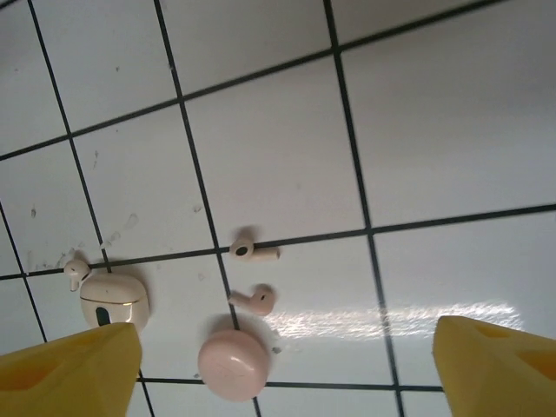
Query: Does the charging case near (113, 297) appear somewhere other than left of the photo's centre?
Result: no
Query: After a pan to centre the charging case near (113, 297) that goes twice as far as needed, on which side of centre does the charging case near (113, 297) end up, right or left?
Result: right
